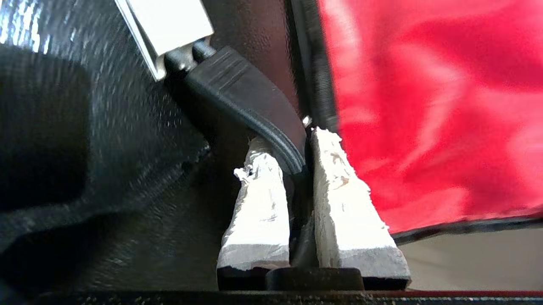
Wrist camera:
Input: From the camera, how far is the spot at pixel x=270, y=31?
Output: 20.6 centimetres
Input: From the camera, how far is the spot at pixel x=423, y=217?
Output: 28.3 centimetres
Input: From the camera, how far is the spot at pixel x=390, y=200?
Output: 28.8 centimetres
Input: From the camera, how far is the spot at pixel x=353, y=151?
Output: 27.3 centimetres
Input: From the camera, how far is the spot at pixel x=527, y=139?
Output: 21.3 centimetres
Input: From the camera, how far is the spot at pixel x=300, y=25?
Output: 22.2 centimetres
